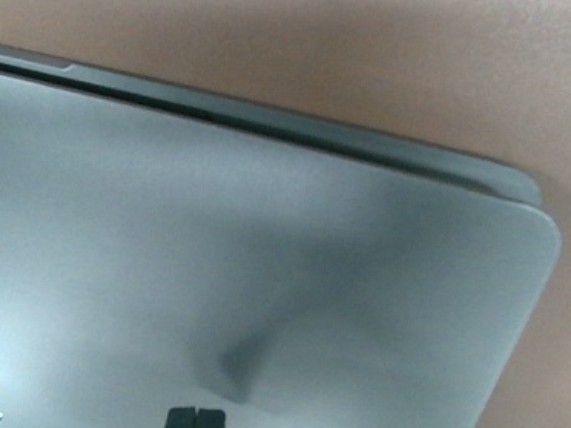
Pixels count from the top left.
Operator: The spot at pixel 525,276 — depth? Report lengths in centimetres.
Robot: 15.5
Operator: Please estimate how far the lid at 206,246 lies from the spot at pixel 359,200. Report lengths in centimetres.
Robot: 4.4
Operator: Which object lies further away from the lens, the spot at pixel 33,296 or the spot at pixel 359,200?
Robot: spot at pixel 33,296
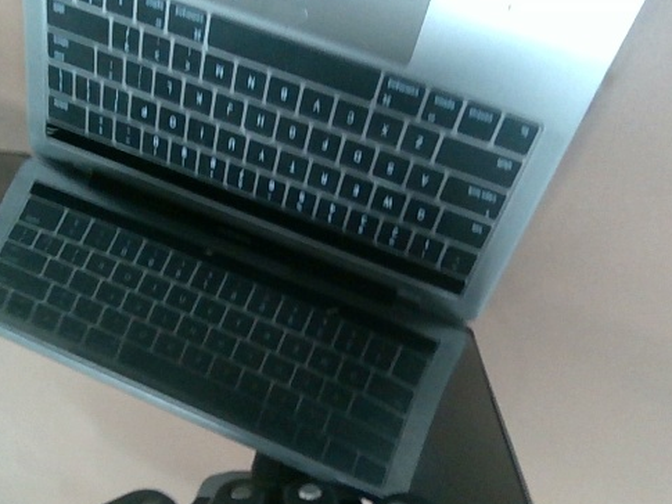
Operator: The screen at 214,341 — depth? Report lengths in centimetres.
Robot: 18.8
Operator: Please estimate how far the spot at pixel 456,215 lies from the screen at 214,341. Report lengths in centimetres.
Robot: 15.4
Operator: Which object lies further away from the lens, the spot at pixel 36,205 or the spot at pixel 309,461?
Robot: spot at pixel 36,205
